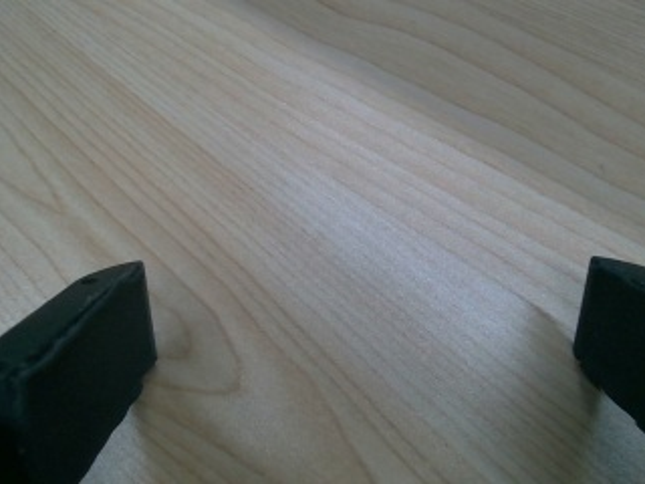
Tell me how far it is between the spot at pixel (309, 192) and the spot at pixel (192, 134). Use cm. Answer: 3.9
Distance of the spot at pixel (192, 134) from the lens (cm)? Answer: 12.5
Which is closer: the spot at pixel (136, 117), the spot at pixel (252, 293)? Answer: spot at pixel (252, 293)
